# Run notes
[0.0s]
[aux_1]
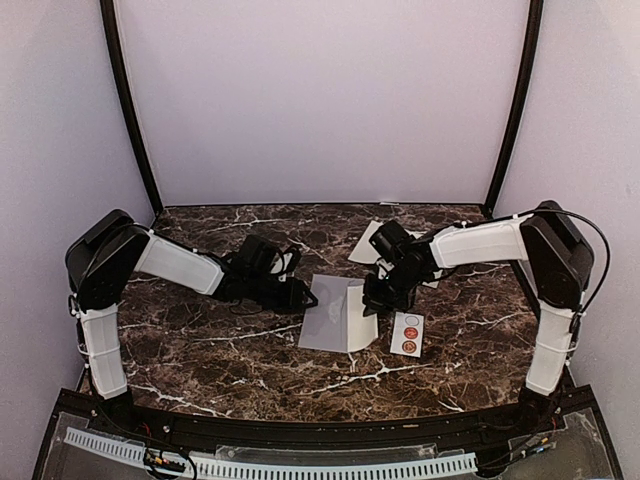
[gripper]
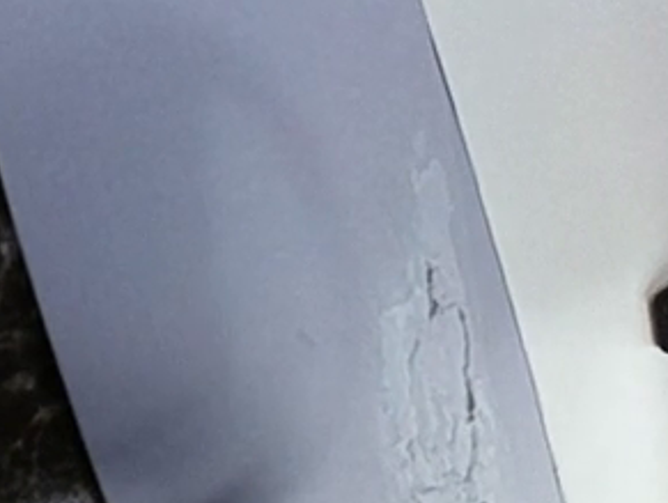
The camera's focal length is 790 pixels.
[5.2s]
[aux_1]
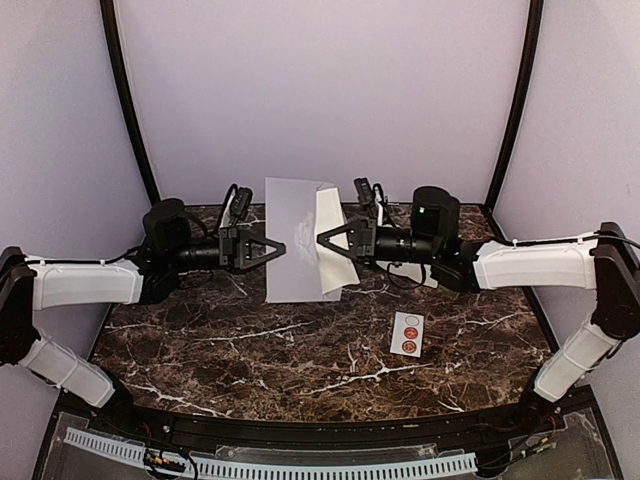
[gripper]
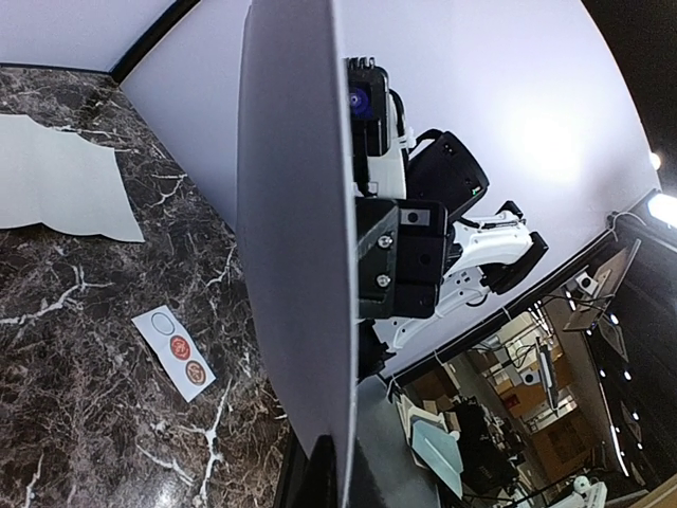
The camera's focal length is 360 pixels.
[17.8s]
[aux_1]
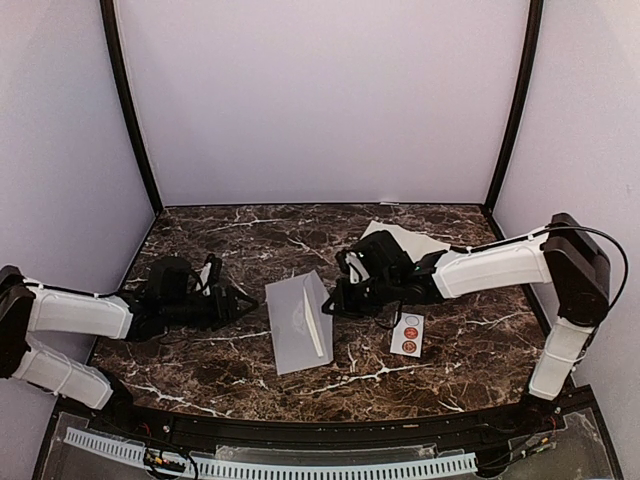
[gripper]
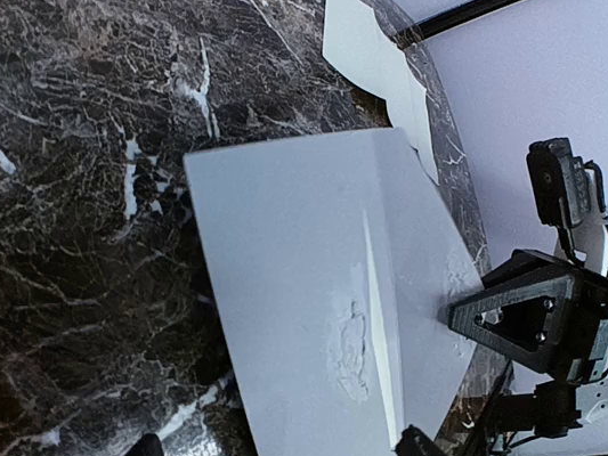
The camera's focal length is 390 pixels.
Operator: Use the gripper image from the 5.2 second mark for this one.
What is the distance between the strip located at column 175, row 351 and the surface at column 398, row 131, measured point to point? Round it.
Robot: About 35 cm
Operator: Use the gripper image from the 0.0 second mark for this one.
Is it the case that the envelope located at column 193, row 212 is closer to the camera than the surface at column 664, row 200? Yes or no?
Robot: Yes
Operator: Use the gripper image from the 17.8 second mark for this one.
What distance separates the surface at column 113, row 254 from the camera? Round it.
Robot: About 15 cm
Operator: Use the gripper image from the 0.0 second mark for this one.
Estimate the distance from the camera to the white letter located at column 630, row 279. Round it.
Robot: About 18 cm
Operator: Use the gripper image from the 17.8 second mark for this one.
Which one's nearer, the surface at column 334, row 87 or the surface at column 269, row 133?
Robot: The surface at column 269, row 133
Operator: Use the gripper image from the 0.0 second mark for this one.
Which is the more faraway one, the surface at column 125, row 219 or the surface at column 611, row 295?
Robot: The surface at column 611, row 295
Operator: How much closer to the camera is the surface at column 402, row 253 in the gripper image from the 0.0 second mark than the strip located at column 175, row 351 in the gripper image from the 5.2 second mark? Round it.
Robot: 25 cm
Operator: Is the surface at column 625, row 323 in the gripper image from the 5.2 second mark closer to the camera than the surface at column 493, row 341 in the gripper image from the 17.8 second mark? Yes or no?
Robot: No
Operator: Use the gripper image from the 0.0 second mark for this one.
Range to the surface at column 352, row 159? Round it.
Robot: About 13 cm
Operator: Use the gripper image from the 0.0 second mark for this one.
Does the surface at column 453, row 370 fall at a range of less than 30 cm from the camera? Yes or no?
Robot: Yes
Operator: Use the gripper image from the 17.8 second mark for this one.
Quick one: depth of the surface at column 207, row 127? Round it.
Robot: About 20 cm
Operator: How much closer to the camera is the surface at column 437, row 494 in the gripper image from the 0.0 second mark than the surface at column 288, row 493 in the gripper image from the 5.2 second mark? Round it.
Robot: 25 cm
